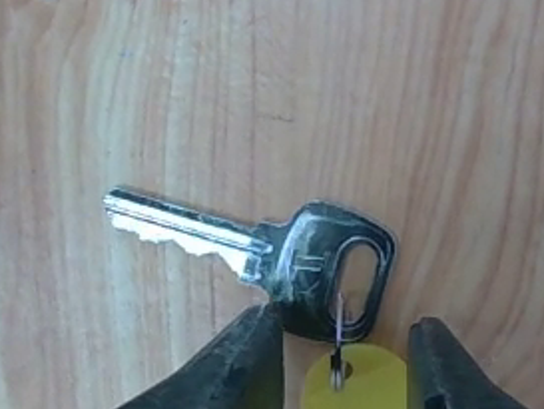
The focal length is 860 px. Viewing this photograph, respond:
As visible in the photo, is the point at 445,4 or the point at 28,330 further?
the point at 28,330

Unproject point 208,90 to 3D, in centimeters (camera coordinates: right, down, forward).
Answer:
(-1.1, -2.0, 15.4)

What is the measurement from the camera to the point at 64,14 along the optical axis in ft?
0.512

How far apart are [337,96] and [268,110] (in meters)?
0.013

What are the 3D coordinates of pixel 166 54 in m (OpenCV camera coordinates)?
(-0.018, -0.026, 0.154)

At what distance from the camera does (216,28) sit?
0.498 feet

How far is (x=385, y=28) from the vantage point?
14.6 cm

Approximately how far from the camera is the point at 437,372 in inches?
4.27

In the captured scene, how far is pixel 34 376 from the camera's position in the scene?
0.553 feet

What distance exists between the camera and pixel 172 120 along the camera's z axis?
0.511ft

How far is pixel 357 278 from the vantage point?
15.4cm

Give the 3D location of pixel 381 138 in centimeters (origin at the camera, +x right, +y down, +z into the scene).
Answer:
(2.0, -1.1, 14.9)

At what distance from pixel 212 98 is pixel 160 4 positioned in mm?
18

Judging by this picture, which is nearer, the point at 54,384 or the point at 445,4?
the point at 445,4

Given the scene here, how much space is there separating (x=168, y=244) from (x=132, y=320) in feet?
0.054

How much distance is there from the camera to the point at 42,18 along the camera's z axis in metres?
0.157

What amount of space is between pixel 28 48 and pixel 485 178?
8.4cm

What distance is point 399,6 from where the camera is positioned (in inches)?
5.73
